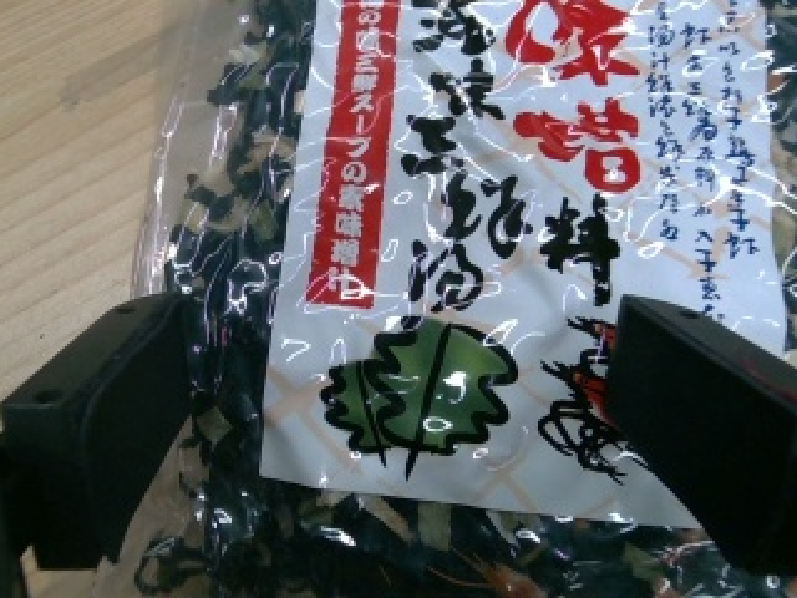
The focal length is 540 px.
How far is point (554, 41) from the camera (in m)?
0.124
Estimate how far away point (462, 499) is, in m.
0.089
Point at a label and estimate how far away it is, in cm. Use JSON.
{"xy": [534, 180], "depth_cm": 11.4}
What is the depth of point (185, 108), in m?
0.134
